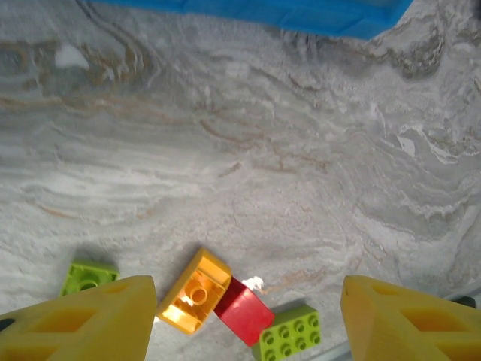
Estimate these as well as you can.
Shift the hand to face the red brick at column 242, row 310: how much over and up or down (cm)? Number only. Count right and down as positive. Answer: -0.4, 11.9
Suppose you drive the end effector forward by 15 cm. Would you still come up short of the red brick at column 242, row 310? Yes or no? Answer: No.
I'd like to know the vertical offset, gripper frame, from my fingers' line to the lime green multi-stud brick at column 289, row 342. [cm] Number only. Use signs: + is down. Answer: 17.1
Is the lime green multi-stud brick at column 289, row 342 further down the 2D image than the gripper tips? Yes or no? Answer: Yes.
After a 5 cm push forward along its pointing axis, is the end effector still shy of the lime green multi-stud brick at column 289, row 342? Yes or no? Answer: Yes.
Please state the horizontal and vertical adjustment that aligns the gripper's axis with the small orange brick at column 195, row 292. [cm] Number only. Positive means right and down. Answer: -4.0, 10.5
